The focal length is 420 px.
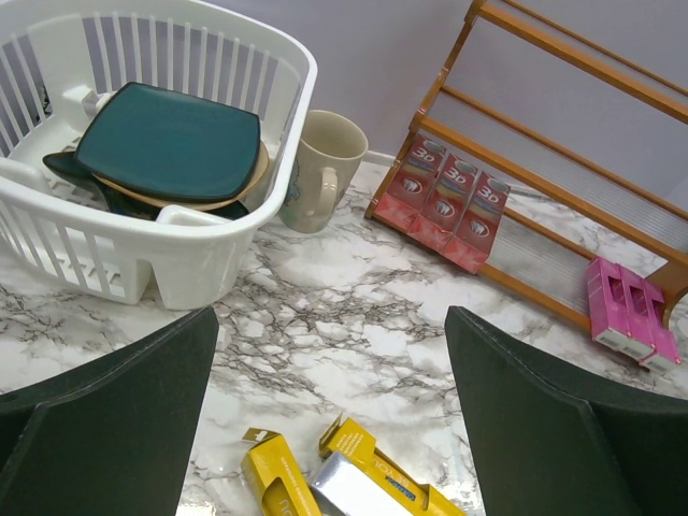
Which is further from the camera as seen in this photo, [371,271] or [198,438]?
[371,271]

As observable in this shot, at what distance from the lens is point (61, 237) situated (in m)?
0.34

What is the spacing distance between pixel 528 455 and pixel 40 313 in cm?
46.4

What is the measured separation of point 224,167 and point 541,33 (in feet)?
1.30

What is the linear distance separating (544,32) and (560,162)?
0.18 metres

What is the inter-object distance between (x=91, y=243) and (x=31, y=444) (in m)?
0.32

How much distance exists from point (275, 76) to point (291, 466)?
503 mm

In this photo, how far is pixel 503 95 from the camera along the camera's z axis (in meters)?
0.66

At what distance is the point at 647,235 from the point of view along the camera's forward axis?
545 millimetres

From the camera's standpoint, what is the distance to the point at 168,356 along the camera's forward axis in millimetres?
108

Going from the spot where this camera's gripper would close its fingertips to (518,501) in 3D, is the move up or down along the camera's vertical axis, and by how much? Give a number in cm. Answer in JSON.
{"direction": "down", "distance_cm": 3.2}

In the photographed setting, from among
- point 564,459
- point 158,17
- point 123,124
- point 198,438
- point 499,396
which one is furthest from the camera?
point 158,17

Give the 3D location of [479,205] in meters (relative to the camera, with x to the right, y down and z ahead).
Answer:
(0.201, -0.087, 0.635)

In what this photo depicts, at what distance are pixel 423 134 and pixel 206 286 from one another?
1.517 ft

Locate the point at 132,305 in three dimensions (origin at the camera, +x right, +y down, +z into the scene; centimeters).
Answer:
(-22.4, 4.5, 43.8)

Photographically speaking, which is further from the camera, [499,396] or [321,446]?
[321,446]

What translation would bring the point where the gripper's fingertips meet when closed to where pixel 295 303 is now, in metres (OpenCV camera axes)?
(-0.055, 0.029, 0.353)

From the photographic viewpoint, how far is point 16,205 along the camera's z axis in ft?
1.00

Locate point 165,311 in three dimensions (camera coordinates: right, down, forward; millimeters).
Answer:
(-193, 51, 446)

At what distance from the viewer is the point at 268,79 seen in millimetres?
606

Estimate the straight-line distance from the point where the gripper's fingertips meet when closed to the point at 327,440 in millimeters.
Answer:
288

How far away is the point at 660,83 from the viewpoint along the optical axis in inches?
20.87

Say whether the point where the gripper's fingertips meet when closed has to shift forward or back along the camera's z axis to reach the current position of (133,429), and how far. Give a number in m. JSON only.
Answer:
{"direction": "back", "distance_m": 0.058}

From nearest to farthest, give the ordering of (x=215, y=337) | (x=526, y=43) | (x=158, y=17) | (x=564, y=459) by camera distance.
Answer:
1. (x=564, y=459)
2. (x=215, y=337)
3. (x=158, y=17)
4. (x=526, y=43)

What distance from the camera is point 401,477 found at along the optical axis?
15.47 inches

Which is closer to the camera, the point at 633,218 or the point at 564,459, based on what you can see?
the point at 564,459

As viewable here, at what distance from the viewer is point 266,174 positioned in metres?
0.53
